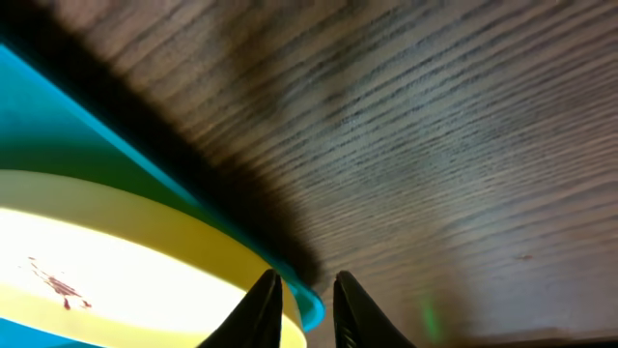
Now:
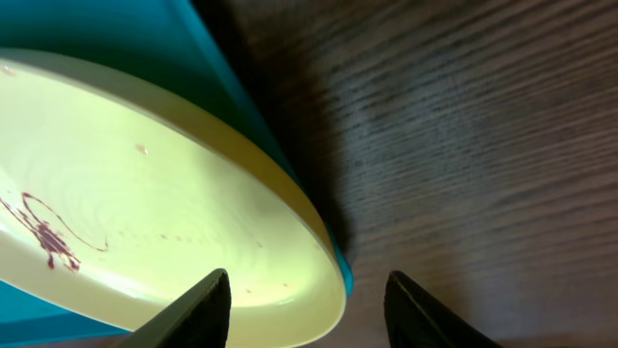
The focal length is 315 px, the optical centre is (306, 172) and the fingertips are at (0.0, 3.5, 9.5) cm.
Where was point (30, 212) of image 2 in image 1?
[38, 269]
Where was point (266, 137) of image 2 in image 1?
[204, 209]
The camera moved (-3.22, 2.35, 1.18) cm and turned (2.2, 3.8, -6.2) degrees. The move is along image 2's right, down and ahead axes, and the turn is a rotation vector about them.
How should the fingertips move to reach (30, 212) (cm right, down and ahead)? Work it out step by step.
In image 1: (38, 269)
Lens distortion: small
With the camera's turn undone = (38, 269) rotated by (-2.2, -3.8, 6.2) degrees = (-14, 256)
Shift in x = -14 - 30 = -44 px
Pixels from centre = -14 - 306 = -320 px
Depth = (focal length * move right - pixels from centre * move ahead) / shift = (315 * (-3.22) - (-320) * 1.18) / (-44) = (-1014.3 - (-377.6)) / (-44) = -636.7 / (-44) = 14.5 cm
Right of the camera ≈ -12.9 cm
Down from the camera ≈ 1.8 cm
From the fingertips = (right, down, depth) - fingertips = (-12.9, 1.8, 14.5) - (0.0, 3.5, 9.5) = (-12.9, -1.7, 5.0) cm
Would closing now pinch that exact spot? no
